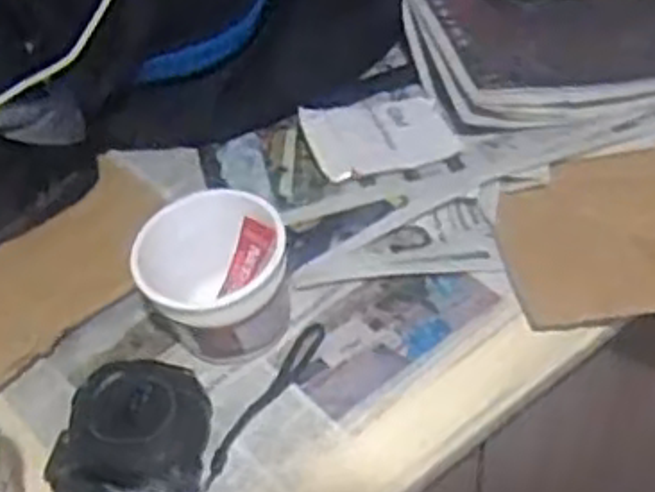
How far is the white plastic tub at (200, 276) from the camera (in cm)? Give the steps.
Edge pixels: (211, 188), (211, 362)
True size ≈ 10.9 cm
Size in the image = 362 − 188 = 174 px
Focal length ≈ 1010 px
Distance from the camera = focal length × true size ÷ size in the image = 1010 × 10.9 ÷ 174 = 63.3 cm
